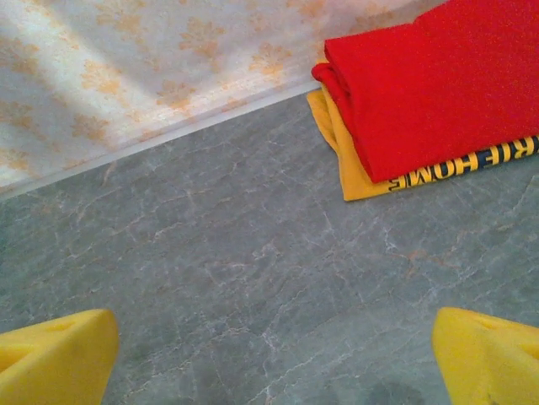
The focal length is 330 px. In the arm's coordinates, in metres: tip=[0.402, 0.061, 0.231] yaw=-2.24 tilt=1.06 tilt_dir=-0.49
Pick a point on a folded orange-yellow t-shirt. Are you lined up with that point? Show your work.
Folded orange-yellow t-shirt: pixel (358, 169)
Going straight down, the gripper lands at: (352, 382)
Error right in the picture: about 0.031 m
Error up in the picture: about 0.194 m
Picture right, in the arm's axes = (cos(yaw), sin(yaw)) = (cos(-2.24), sin(-2.24)) = (-0.620, -0.784)
Picture up, in the arm's axes = (-sin(yaw), cos(yaw)) = (0.784, -0.620)
Move = error right * picture right + error up * picture up = 0.031 * (-0.620, -0.784) + 0.194 * (0.784, -0.620) = (0.133, -0.145) m
Goal = tip + move = (0.402, 0.061) + (0.133, -0.145) = (0.535, -0.084) m
Distance to move = sqrt(0.133^2 + (-0.145)^2) = 0.197 m
Lined up (within 0.02 m)? 0.197 >= 0.02, so no
